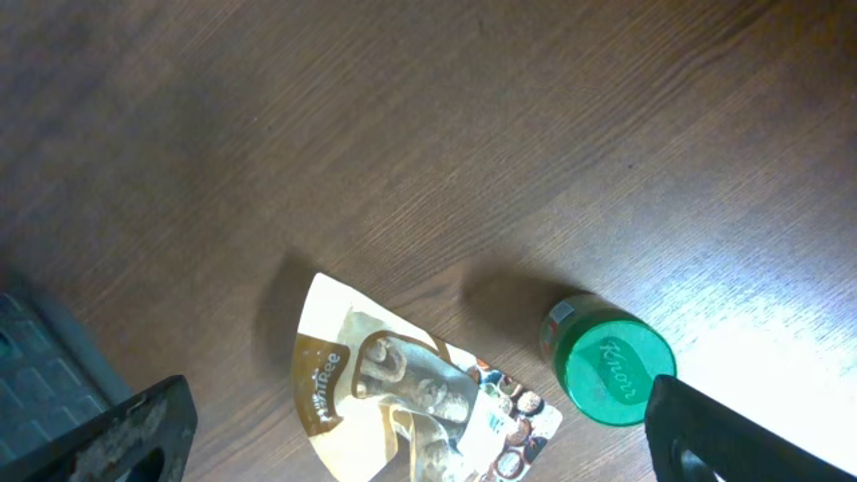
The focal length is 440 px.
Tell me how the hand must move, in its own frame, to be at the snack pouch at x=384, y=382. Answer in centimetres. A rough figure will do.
left: 3, down: 15, forward: 17
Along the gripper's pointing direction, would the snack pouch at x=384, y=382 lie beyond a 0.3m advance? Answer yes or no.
no
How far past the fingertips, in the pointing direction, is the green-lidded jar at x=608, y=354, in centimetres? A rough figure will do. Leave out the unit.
13
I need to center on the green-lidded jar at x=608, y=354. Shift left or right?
right
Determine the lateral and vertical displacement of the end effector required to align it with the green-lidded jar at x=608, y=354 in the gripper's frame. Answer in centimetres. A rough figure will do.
right: 11, down: 10
